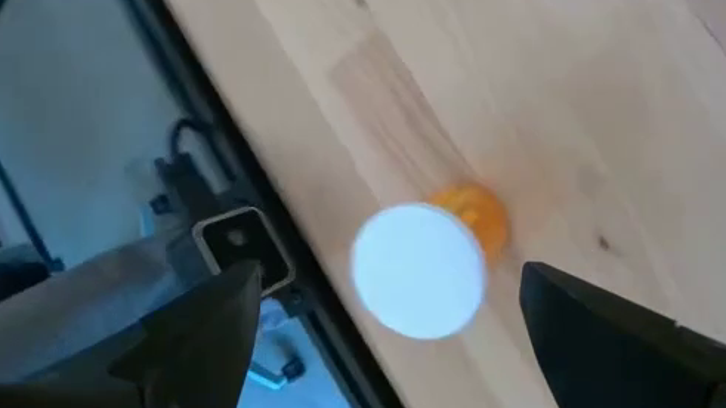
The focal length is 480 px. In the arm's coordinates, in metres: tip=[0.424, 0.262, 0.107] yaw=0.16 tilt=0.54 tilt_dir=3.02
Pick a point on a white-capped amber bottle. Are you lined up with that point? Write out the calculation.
White-capped amber bottle: pixel (420, 265)
Spot straight below the gripper: (467, 228)
Offset right in the picture ≈ -0.013 m
Offset up in the picture ≈ -0.014 m
Picture right, in the arm's axes = (cos(yaw), sin(yaw)) = (cos(0.16), sin(0.16)) = (0.987, 0.159)
Picture up, in the arm's axes = (-sin(yaw), cos(yaw)) = (-0.159, 0.987)
Move = offset right × picture right + offset up × picture up = -0.013 × (0.987, 0.159) + (-0.014) × (-0.159, 0.987) = (-0.011, -0.016) m
New position = tip + move = (0.424, 0.262) + (-0.011, -0.016) = (0.413, 0.246) m
Distance to move = √((-0.011)² + (-0.016)²) = 0.019 m
Lined up (within 0.02 m)? 0.019 < 0.02, so yes
